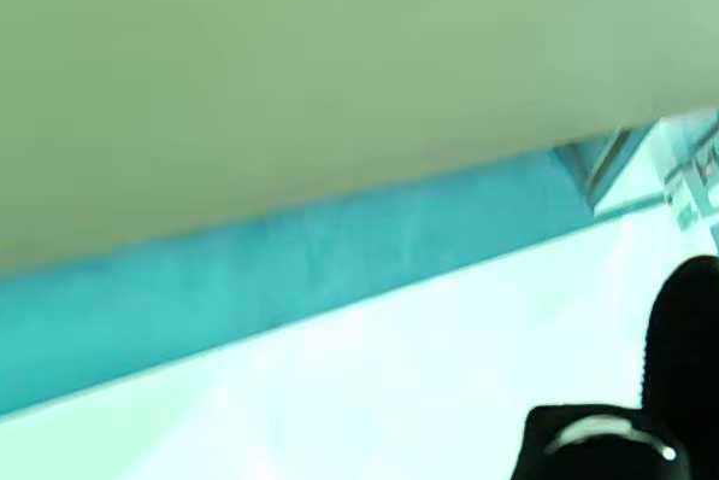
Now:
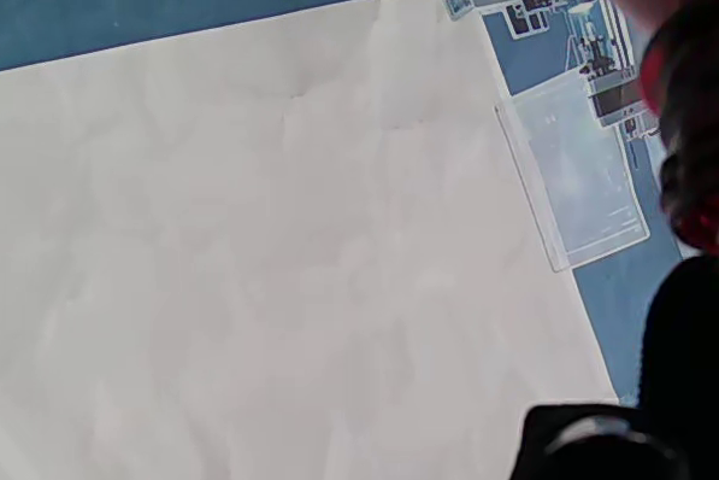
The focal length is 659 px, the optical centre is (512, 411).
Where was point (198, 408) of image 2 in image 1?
out of view
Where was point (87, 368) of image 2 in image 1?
out of view
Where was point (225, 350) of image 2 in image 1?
out of view
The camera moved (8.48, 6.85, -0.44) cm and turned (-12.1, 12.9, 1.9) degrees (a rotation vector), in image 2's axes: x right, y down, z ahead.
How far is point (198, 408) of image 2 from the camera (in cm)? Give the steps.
Match in image 1: out of view, so can't triangulate
Depth ≈ 54.0 cm
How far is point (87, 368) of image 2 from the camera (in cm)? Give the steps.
Match in image 1: out of view, so can't triangulate
Depth ≈ 48.9 cm
